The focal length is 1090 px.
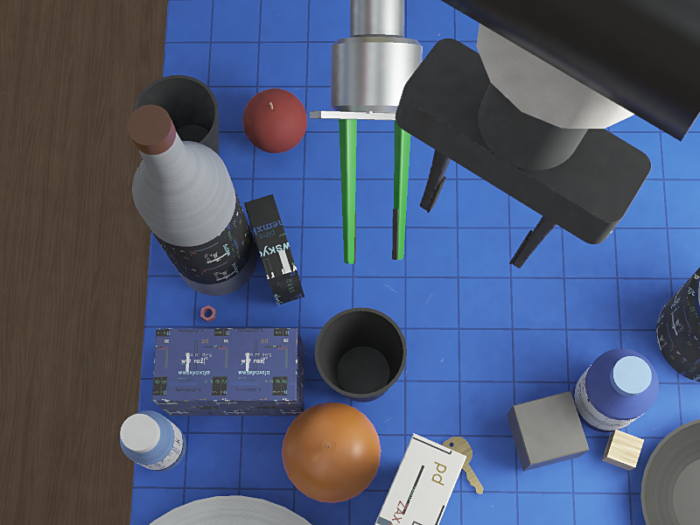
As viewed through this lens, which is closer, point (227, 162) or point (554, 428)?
point (554, 428)

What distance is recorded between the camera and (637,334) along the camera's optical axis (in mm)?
989

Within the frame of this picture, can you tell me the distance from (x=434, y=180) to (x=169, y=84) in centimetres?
45.9

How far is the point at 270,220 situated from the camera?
93.9cm

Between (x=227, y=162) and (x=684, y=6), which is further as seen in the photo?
(x=227, y=162)

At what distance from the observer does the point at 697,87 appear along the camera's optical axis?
14.48 inches

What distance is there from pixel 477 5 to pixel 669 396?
0.651 meters

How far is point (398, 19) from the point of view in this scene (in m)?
0.851

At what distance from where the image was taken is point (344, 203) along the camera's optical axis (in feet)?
2.822

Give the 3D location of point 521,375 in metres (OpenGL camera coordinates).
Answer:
(0.155, -0.102, -0.982)

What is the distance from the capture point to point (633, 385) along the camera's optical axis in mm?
858

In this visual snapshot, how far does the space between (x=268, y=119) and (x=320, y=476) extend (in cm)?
33.0

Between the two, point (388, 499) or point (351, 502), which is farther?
point (351, 502)

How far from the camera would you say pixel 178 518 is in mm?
935

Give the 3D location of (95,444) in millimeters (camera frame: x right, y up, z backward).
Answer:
(-391, -279, -1678)

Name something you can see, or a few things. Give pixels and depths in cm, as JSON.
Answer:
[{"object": "box", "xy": [274, 249], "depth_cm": 93.1}]

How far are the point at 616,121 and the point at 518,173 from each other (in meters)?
0.076

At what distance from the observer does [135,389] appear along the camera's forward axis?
5.579 ft
